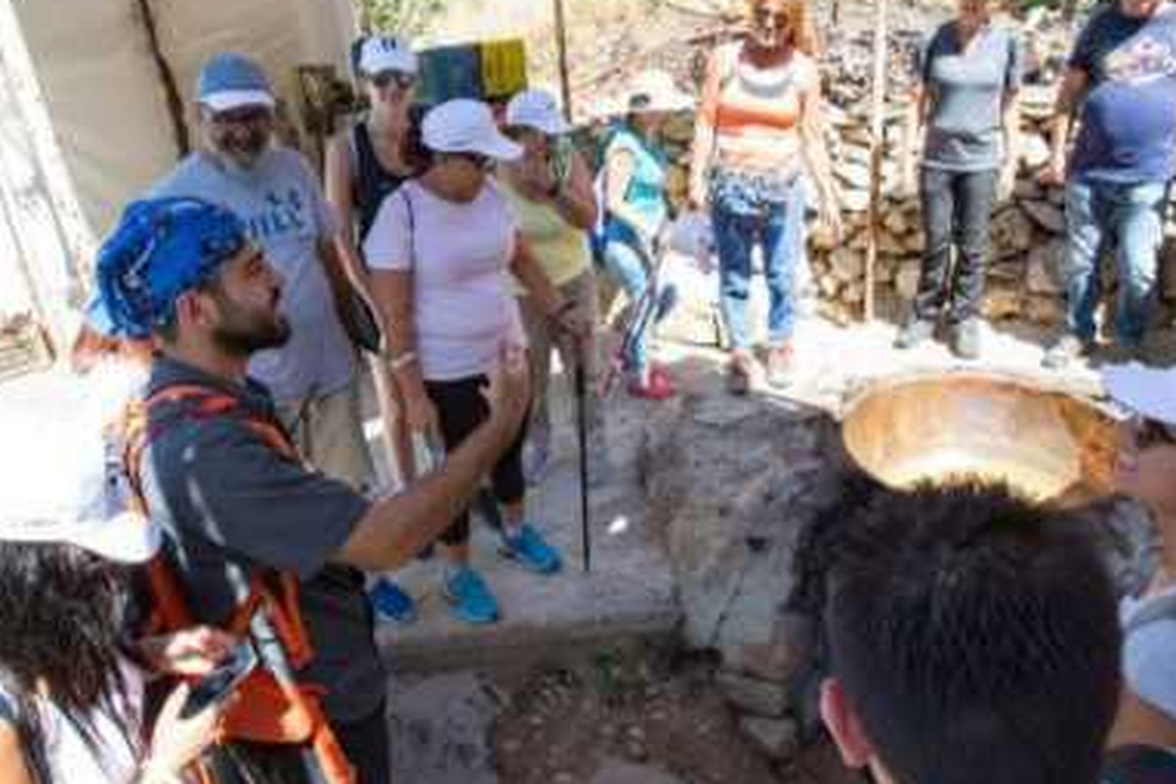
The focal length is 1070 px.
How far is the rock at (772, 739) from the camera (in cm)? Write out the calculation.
Endpoints: (739, 725), (796, 726)
True size ~ 17.2 cm
Size in pixels = sqrt((796 - 739)**2 + (726 - 725)**2) = 57 px
Distance = focal length * true size / size in pixels = 1070 * 17.2 / 57 = 322.9 cm
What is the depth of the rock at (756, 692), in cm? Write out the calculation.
Endpoints: (714, 682), (790, 702)
True size ~ 24.0 cm
Size in pixels = sqrt((790 - 714)**2 + (702 - 682)**2) = 79 px
Distance = focal length * true size / size in pixels = 1070 * 24.0 / 79 = 325.1 cm
